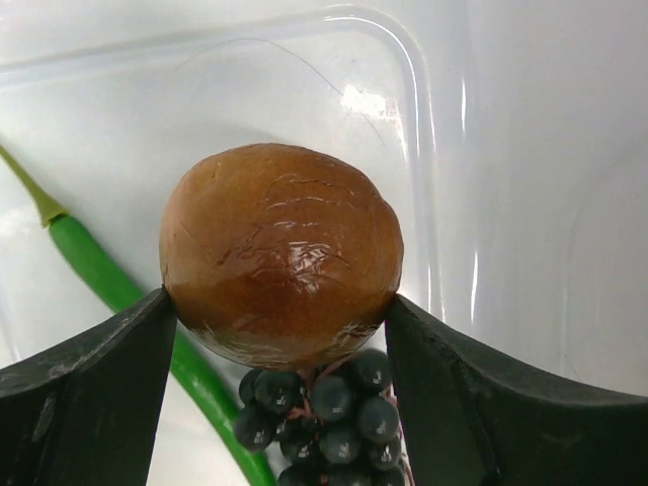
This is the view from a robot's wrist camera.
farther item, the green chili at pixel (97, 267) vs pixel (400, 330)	The green chili at pixel (97, 267).
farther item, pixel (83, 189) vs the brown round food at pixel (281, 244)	Pixel (83, 189).
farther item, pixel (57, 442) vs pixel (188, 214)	Pixel (188, 214).
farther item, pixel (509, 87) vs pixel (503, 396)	Pixel (509, 87).
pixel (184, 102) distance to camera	7 inches.
